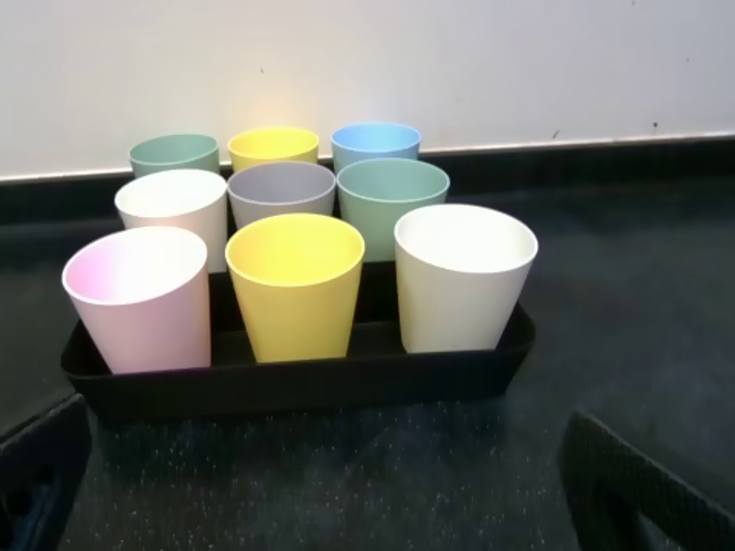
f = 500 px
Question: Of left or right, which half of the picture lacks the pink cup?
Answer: right

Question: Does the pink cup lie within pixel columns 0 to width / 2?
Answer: yes

